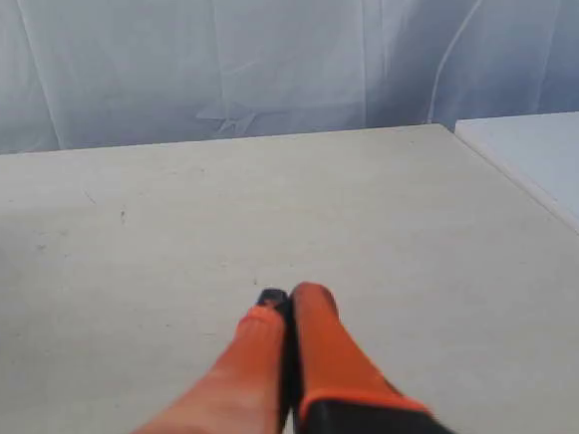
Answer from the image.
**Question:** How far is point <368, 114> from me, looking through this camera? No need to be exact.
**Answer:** 806 mm

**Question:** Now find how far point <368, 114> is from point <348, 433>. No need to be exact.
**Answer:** 778 mm

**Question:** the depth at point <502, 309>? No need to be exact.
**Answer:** 405 mm

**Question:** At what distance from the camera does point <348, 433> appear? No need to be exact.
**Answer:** 63 mm

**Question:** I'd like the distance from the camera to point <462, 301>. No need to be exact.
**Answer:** 413 mm

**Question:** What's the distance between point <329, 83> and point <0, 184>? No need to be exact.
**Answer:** 474 mm

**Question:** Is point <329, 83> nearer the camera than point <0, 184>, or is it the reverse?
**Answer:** point <0, 184>

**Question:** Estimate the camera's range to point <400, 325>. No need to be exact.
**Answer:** 391 mm

